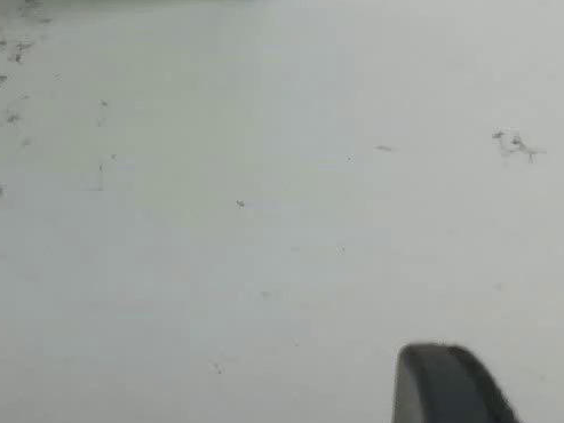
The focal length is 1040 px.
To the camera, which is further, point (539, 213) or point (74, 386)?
point (539, 213)

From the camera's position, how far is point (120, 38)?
357mm

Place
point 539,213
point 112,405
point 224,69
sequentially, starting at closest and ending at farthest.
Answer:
1. point 112,405
2. point 539,213
3. point 224,69

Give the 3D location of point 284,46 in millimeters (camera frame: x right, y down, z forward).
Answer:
(1, -57, 361)

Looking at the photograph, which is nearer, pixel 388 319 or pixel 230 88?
pixel 388 319

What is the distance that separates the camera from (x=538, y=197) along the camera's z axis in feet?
1.04

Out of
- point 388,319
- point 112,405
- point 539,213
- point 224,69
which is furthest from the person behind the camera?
point 224,69

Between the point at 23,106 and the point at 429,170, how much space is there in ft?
0.42

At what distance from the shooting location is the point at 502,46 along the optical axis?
0.37 m

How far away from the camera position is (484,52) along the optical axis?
36.7 cm

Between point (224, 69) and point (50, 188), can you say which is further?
point (224, 69)

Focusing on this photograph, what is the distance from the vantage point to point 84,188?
30.3cm

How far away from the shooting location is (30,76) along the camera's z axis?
0.34 meters

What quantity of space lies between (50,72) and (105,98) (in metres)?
0.02

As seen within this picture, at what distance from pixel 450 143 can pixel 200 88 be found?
0.08 m

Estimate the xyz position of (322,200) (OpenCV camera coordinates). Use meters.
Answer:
(0.012, -0.003, 0.308)

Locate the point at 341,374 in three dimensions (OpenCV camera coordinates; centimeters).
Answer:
(1.4, 4.1, 26.5)

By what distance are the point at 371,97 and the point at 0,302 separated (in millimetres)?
141

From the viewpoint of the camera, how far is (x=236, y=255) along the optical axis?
0.29m

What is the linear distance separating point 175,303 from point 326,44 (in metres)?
0.13

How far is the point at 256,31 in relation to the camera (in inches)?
14.42

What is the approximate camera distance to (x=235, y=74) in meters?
0.35

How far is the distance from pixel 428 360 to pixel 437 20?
287 mm
